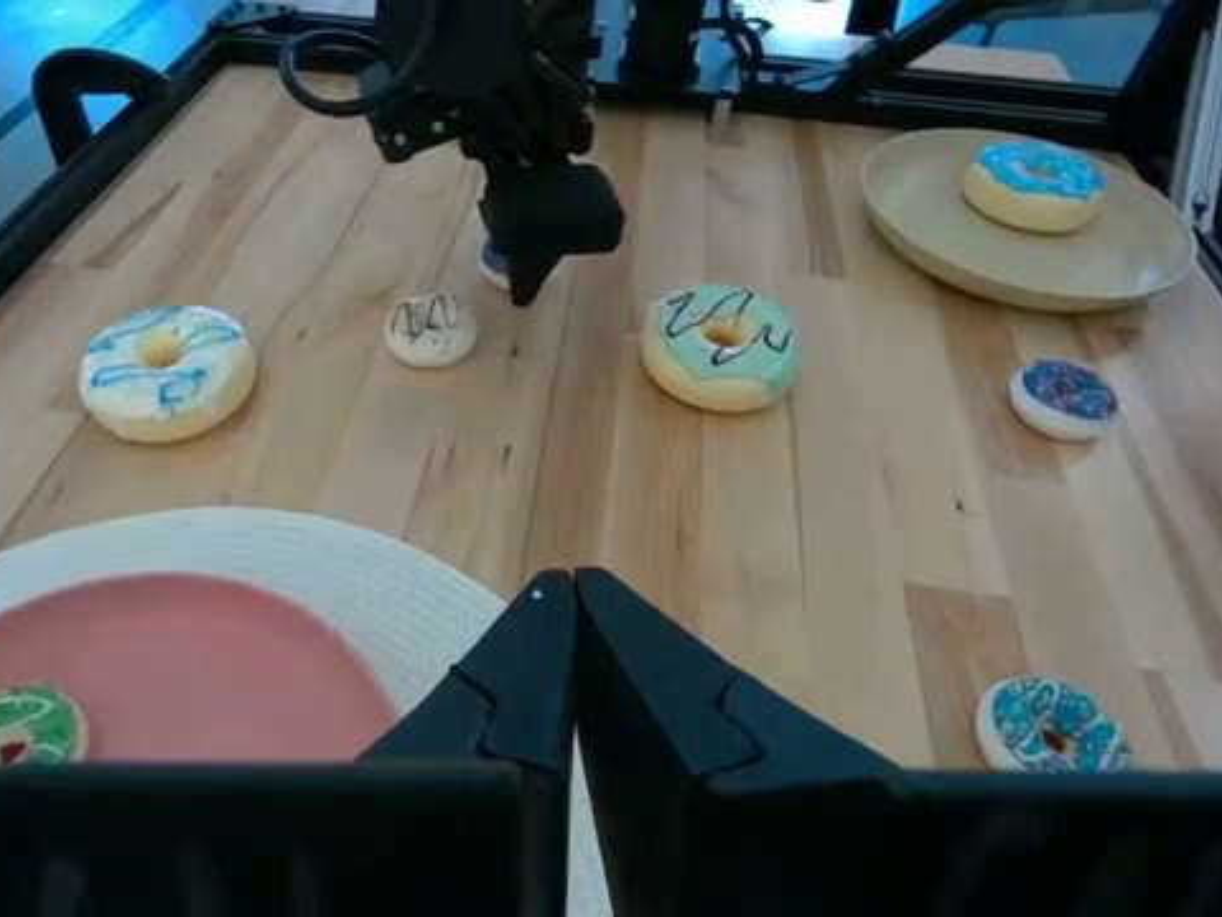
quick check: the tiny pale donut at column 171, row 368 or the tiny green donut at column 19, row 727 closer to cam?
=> tiny green donut
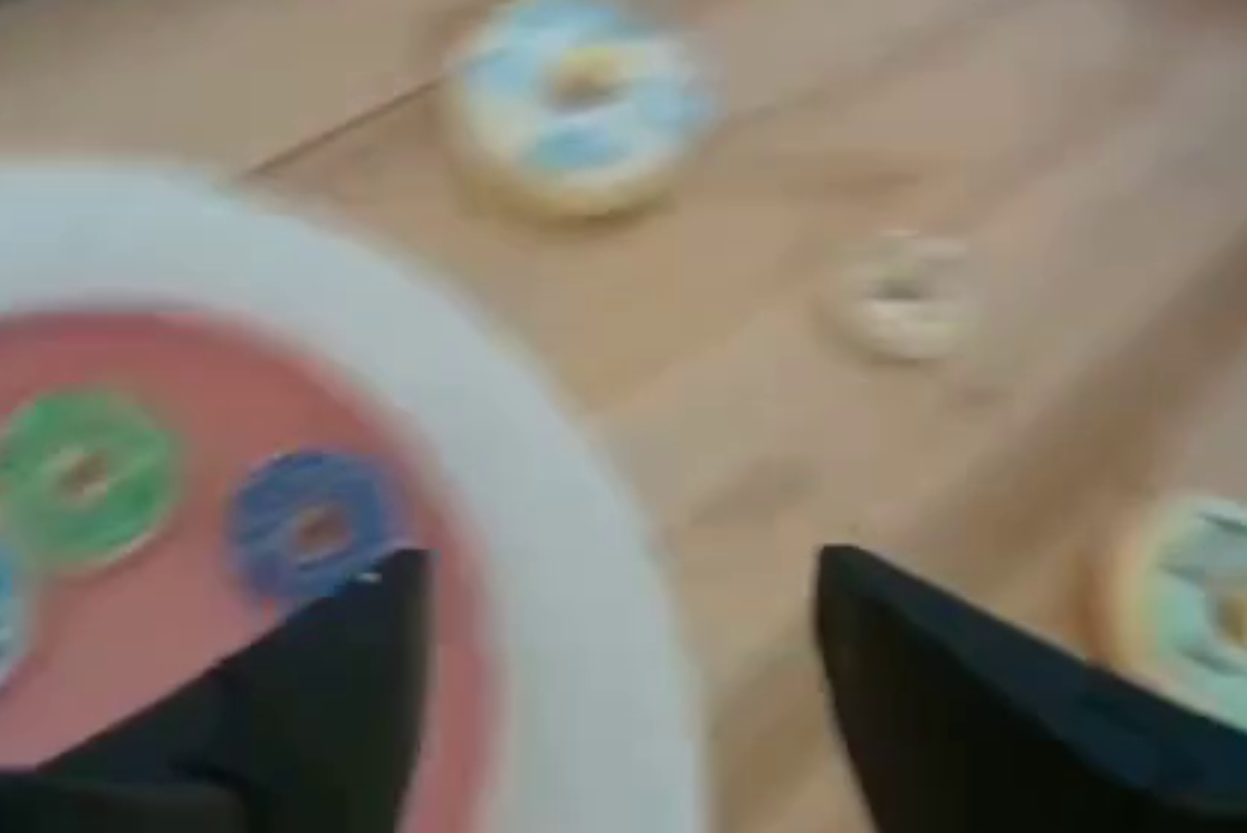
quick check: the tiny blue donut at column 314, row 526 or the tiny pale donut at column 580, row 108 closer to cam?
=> tiny blue donut
